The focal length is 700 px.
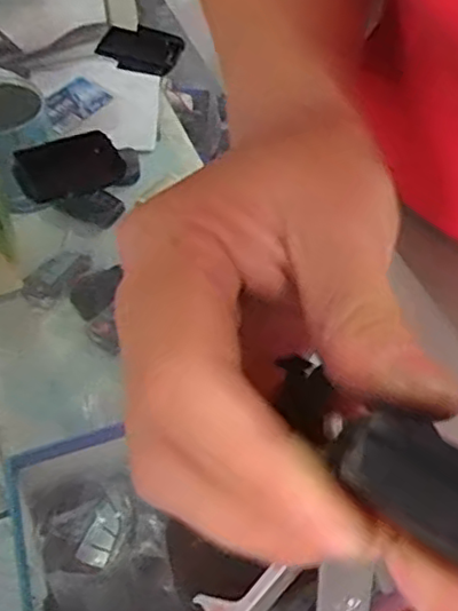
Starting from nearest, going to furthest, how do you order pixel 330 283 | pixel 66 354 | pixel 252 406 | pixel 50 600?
pixel 252 406
pixel 330 283
pixel 50 600
pixel 66 354

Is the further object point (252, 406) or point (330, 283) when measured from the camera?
point (330, 283)

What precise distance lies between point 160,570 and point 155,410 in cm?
39.6

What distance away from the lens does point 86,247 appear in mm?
691

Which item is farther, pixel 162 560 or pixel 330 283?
pixel 162 560

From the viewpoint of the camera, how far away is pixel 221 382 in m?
0.117

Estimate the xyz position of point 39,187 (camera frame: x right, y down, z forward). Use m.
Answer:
(-0.078, -0.048, 0.301)

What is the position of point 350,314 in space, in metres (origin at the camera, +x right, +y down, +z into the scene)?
(0.024, 0.002, 0.132)

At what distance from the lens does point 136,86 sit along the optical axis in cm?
78.4

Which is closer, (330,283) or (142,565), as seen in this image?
(330,283)

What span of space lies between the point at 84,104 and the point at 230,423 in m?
0.704

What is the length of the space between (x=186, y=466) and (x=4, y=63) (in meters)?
0.816

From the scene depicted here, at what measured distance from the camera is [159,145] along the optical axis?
2.598 ft

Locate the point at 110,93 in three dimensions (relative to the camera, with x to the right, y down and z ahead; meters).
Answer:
(-0.124, -0.225, 0.774)

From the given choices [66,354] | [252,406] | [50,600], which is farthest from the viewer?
[66,354]

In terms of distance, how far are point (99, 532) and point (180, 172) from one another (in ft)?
1.404

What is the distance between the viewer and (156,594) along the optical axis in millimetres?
469

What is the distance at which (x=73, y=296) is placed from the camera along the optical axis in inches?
25.04

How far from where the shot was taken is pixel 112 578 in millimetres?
469

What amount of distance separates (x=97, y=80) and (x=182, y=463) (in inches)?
28.31

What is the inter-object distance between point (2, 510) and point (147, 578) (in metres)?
0.113

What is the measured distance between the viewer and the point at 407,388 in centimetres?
11.4

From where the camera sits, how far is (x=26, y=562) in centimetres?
45.2
